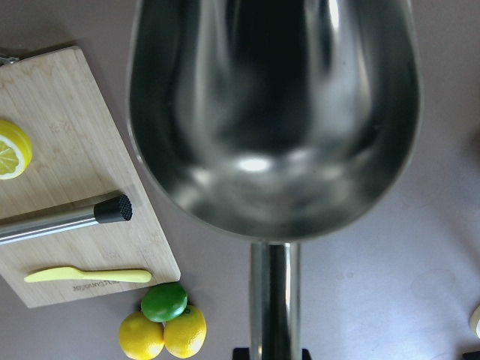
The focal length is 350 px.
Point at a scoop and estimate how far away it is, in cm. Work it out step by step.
Position in the image: (270, 112)
Endpoints: (154, 180), (395, 180)
Span in the image = 395 - 154 = 241 px
Actual span ≈ 10.0 cm
Depth = focal length · actual span / span in the image = 350 · 10.0 / 241 = 14.5 cm
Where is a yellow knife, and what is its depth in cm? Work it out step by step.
Position in the image: (85, 277)
Endpoints: (28, 274), (151, 274)
Span in the image = 151 - 28 = 123 px
Actual span ≈ 16.5 cm
Depth = focal length · actual span / span in the image = 350 · 16.5 / 123 = 47.0 cm
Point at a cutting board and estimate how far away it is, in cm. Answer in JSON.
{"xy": [67, 150], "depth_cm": 38.7}
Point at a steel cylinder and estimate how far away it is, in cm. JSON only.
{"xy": [52, 221], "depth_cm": 40.9}
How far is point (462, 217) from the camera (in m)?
0.48
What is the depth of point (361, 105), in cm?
14.0
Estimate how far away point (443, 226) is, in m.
0.49
